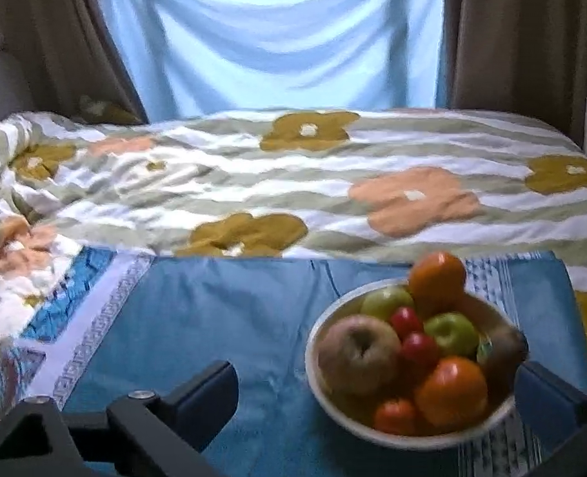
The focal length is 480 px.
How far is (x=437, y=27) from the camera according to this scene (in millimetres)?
1570

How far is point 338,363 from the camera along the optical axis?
0.382 metres

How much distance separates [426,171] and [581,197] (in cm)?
38.3

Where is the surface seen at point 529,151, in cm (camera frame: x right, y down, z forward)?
(63.3, -24.6, 118.1)

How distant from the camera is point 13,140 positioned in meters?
1.247

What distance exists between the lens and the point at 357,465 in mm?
360

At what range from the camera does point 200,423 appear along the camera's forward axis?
10.5cm

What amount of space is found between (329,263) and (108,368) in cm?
29.3

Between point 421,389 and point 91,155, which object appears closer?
point 421,389

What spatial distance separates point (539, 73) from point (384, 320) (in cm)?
137.0

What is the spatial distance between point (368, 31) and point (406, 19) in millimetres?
146

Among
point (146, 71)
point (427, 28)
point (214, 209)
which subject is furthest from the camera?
point (146, 71)

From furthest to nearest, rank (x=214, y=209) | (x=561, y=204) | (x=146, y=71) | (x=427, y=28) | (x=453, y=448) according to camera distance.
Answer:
(x=146, y=71) → (x=427, y=28) → (x=214, y=209) → (x=561, y=204) → (x=453, y=448)

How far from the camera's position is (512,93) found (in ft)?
4.813

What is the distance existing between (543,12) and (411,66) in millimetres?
536

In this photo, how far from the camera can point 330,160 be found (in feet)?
4.070

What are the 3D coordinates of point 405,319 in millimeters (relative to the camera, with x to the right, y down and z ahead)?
(98, 72, 414)

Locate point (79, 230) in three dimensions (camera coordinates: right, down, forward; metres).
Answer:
(-0.552, -0.024, 1.149)

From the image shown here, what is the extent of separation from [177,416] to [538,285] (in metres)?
0.503

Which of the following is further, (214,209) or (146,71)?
(146,71)

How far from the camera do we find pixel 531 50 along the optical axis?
4.489 feet

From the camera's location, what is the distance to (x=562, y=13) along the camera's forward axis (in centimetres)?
125.4

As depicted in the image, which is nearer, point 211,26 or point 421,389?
point 421,389
